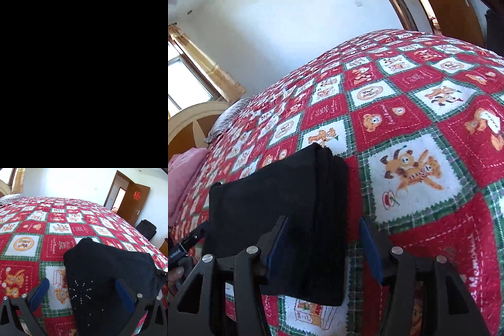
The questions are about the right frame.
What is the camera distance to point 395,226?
10.4 cm

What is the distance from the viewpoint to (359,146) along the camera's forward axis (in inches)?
7.27

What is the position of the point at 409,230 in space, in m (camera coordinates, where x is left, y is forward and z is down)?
(-0.052, 0.096, 0.042)

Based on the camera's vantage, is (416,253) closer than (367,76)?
Yes

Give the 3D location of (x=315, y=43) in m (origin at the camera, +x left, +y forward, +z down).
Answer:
(0.233, 1.682, -1.728)

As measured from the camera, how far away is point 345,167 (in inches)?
6.51

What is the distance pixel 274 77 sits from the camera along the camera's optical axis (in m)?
2.01

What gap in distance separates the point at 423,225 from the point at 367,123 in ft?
0.50

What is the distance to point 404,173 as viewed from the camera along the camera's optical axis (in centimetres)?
12.9

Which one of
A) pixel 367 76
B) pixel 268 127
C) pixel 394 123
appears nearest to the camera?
pixel 394 123

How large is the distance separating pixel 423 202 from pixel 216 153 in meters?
0.92

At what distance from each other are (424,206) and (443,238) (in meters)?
0.03

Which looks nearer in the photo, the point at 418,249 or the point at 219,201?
the point at 418,249

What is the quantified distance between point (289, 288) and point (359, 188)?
10.7 centimetres

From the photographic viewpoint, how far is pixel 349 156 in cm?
18.2

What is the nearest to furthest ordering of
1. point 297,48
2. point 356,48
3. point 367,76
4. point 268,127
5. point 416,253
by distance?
point 416,253 → point 367,76 → point 268,127 → point 356,48 → point 297,48

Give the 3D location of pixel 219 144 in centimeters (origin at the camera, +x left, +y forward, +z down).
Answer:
(70.5, 77.7, -15.7)

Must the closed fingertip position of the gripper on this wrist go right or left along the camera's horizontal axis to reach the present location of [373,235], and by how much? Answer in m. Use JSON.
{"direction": "right", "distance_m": 0.032}

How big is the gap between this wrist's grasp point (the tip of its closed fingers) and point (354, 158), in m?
0.08

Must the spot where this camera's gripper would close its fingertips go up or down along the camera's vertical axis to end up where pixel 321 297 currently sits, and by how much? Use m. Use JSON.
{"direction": "down", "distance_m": 0.050}

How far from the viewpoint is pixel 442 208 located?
0.09 metres

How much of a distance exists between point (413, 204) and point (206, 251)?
11.38 inches

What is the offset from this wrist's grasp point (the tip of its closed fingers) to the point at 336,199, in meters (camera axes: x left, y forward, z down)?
(-0.010, 0.011, -0.017)

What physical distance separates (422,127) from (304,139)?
17.9cm

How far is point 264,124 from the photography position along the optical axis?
0.48 meters

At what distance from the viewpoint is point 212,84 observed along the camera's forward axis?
1.31 metres

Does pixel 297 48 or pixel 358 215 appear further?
pixel 297 48
